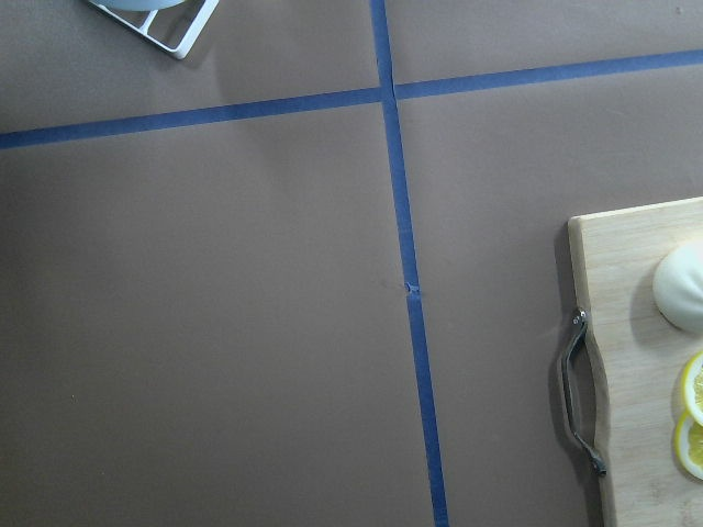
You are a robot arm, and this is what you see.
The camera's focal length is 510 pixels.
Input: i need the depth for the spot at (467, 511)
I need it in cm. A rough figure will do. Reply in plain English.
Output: Seen from the camera, the spot at (467, 511) lies at a depth of 35 centimeters.
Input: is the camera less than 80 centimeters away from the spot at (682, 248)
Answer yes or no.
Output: Yes.
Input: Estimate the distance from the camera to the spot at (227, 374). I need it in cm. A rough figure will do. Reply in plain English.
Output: The estimated depth of the spot at (227, 374) from the camera is 34 centimeters.
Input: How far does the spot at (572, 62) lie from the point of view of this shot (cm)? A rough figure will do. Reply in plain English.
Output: From the look of it, the spot at (572, 62) is 34 centimeters from the camera.
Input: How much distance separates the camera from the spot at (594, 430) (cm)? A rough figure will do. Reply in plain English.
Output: In camera coordinates, the spot at (594, 430) has a depth of 35 centimeters.
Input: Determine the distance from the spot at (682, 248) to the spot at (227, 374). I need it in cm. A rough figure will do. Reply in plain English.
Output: In the real scene, the spot at (682, 248) and the spot at (227, 374) are separated by 31 centimeters, point to point.
